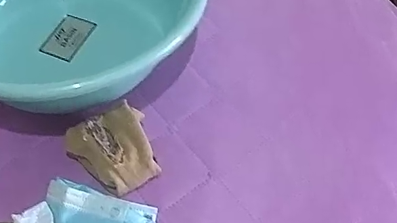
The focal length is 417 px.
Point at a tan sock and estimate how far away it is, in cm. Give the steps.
Pixel: (114, 148)
Edges: (95, 115), (132, 190)
Span in pixels = sqrt((132 - 95)**2 + (190 - 115)**2) = 84 px
True span ~ 7.0 cm
Depth = focal length * true span / span in pixels = 417 * 7.0 / 84 = 34.8 cm
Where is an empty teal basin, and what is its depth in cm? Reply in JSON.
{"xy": [60, 9], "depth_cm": 43.9}
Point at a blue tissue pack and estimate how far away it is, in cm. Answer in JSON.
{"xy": [101, 216], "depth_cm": 31.1}
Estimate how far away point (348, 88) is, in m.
0.390
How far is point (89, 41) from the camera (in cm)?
42.1
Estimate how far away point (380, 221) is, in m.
0.328
